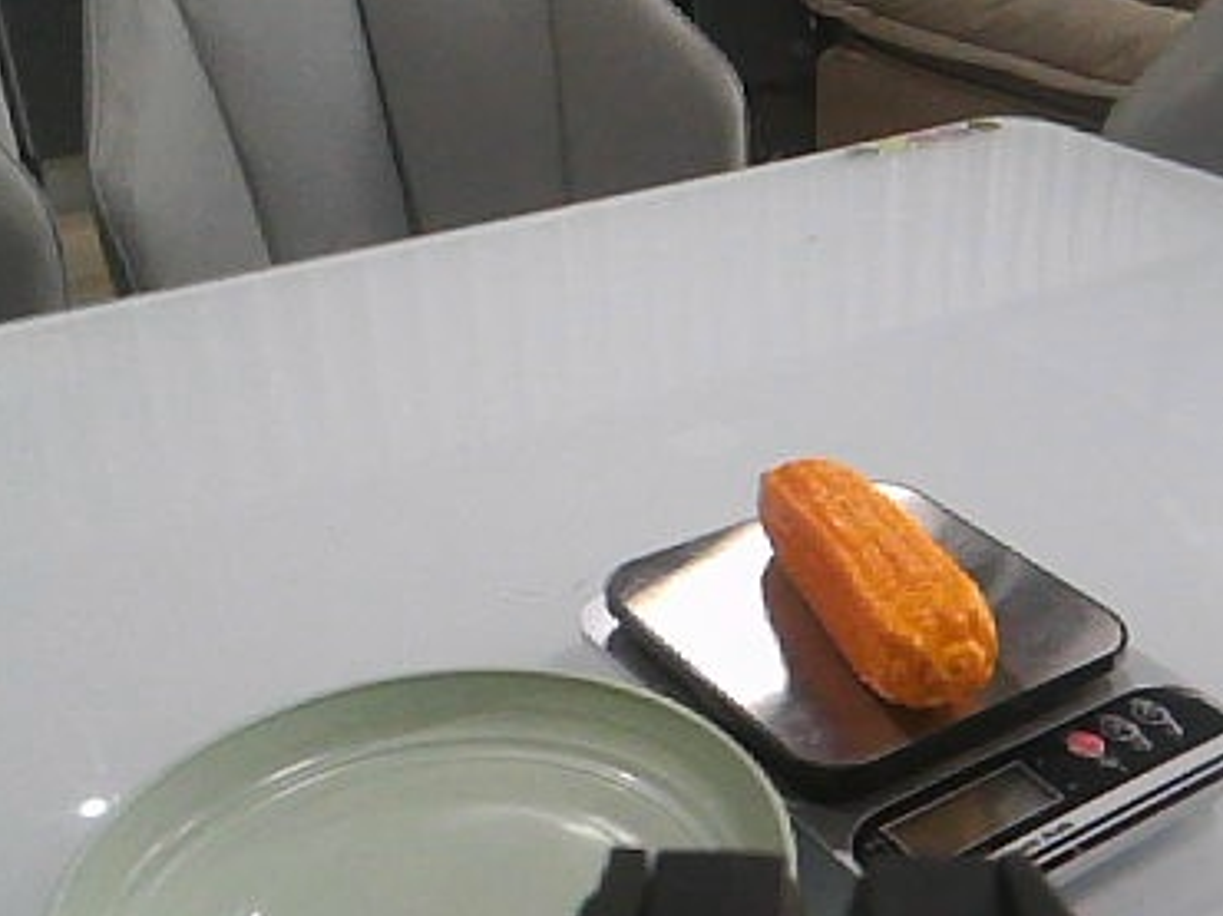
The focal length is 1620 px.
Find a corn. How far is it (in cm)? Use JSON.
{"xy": [910, 623], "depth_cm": 47.8}
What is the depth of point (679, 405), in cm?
77.0
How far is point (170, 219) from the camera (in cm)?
108.1
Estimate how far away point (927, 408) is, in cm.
77.0
